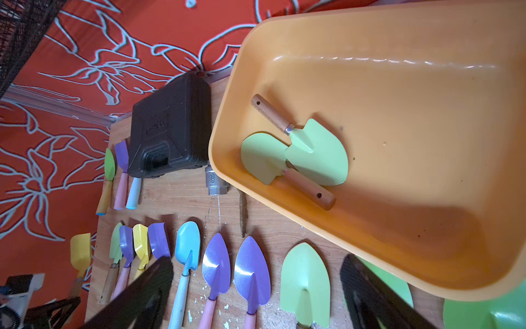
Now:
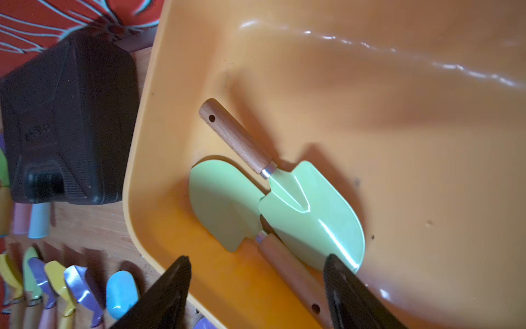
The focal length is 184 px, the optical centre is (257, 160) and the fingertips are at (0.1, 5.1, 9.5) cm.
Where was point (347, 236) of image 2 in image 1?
[337, 160]
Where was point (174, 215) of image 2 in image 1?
[233, 166]
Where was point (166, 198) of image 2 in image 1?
[228, 155]
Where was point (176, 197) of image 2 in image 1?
[233, 157]
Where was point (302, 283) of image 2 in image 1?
[310, 185]
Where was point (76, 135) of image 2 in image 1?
[181, 123]
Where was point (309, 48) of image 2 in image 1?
[311, 64]
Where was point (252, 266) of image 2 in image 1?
[280, 191]
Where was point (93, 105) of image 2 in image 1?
[192, 107]
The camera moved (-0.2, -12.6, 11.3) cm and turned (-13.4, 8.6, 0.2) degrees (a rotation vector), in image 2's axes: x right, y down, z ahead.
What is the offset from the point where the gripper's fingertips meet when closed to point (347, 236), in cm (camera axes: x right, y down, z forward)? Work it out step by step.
Same point in image 1: (337, 160)
Lens distortion: small
With the camera's turn undone = (337, 160) rotated by (13.4, -8.6, -0.2) degrees = (307, 117)
Shift in y = 117 - 236 = -119 px
Pixels from centre = 117 - 160 = -43 px
Depth = (focal length · move down - pixels from centre · move ahead) / shift = (184 · (-12.6) - (-43) · 11.3) / (-119) = (-2318.4 - (-485.9)) / (-119) = -1832.5 / (-119) = 15.4 cm
Right of the camera ≈ 7.5 cm
Down from the camera ≈ 5.9 cm
Offset = (right, down, depth) - fingertips = (7.5, 5.9, 15.4) - (0.1, 5.1, 9.5) = (7.4, 0.8, 5.9) cm
Between the fingers? no
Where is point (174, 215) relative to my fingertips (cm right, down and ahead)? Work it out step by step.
Same point in image 1: (233, 166)
Lens distortion: small
With the camera's turn undone = (233, 166) rotated by (13.4, -8.6, -0.2) degrees = (203, 122)
Shift in y = 122 - 215 = -93 px
Pixels from centre = 122 - 160 = -38 px
Depth = (focal length · move down - pixels from centre · move ahead) / shift = (184 · (-12.6) - (-38) · 11.3) / (-93) = (-2318.4 - (-429.4)) / (-93) = -1889 / (-93) = 20.3 cm
Right of the camera ≈ -9.1 cm
Down from the camera ≈ 5.7 cm
Offset = (right, down, depth) - fingertips = (-9.1, 5.7, 20.3) - (0.1, 5.1, 9.5) = (-9.2, 0.6, 10.8) cm
Between the fingers? no
